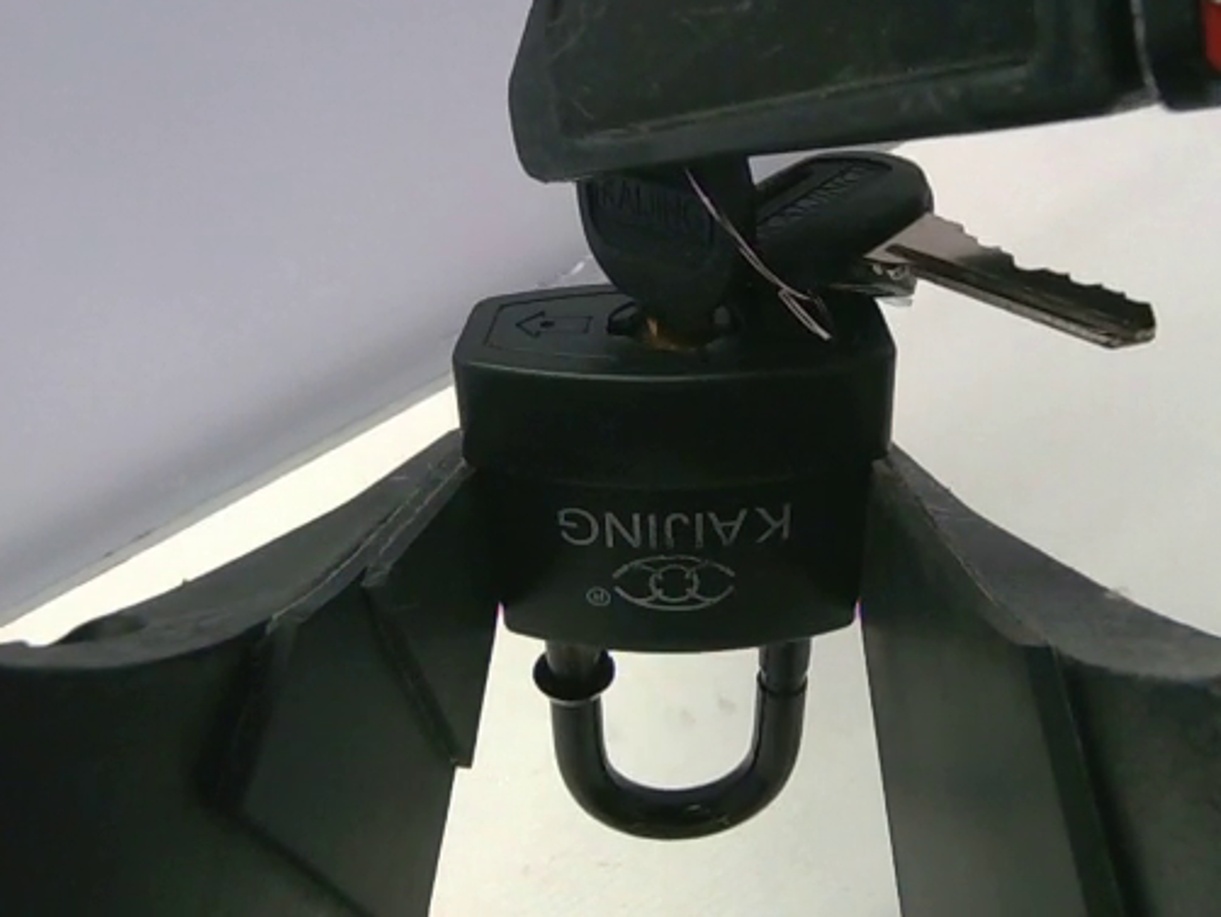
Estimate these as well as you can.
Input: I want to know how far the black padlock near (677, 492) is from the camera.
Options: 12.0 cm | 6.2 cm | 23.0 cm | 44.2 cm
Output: 12.0 cm
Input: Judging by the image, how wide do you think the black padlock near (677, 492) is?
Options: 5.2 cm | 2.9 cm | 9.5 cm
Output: 5.2 cm
